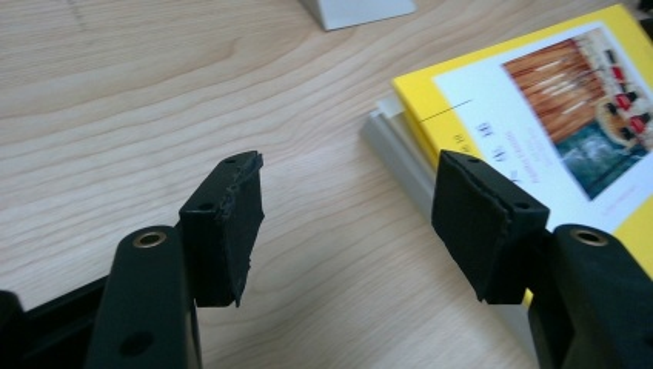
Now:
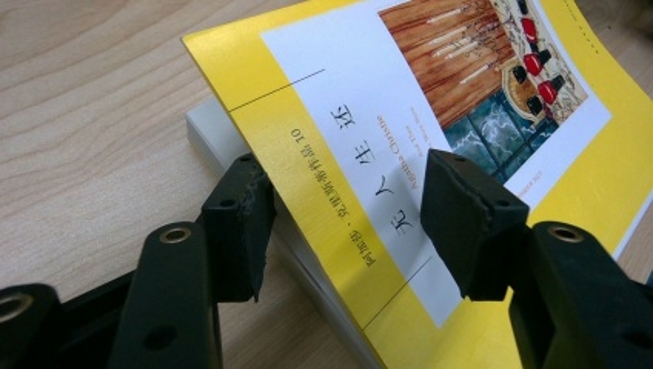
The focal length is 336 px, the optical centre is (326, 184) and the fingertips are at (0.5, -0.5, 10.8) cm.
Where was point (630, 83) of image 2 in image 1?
out of view
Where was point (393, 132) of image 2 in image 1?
[518, 143]
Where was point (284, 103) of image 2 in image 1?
[449, 119]
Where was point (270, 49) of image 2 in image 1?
[440, 86]
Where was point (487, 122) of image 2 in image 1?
[587, 142]
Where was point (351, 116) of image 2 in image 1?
[490, 129]
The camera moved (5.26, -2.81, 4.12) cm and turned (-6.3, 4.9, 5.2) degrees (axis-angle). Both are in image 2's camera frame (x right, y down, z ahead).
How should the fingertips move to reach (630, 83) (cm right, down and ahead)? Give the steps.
Match in image 1: out of view, so can't triangulate
Depth ≈ 19.8 cm
Right of the camera ≈ 18.1 cm
Down from the camera ≈ -6.0 cm
From the fingertips = (right, down, depth) - fingertips = (18.1, -6.0, 19.8) - (0.5, -0.5, 10.8) = (17.6, -5.5, 9.0) cm
Between the fingers? no
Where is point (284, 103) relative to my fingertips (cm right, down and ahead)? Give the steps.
Match in image 1: (449, 119)
Lens distortion: small
Without the rotation = (449, 119) rotated by (6.3, -4.9, -5.2) degrees = (412, 72)
Shift in x = 412 - 284 = 128 px
Pixels from centre = 412 - 326 = 86 px
Depth = (focal length * move right - pixels from centre * move ahead) / shift = (336 * 5.26 - 86 * 4.12) / 128 = (1767.36 - 354.32) / 128 = 1413.04 / 128 = 11.0 cm
Right of the camera = (x - centre x) * depth / focal length = (284 - 326) * 11.0 / 336 = -1.4 cm
Down from the camera = (y - centre y) * depth / focal length = (103 - 184) * 11.0 / 336 = -2.7 cm
From the fingertips = (right, down, depth) - fingertips = (-1.4, -2.7, 11.0) - (0.5, -0.5, 10.8) = (-1.9, -2.2, 0.2) cm
Between the fingers? no
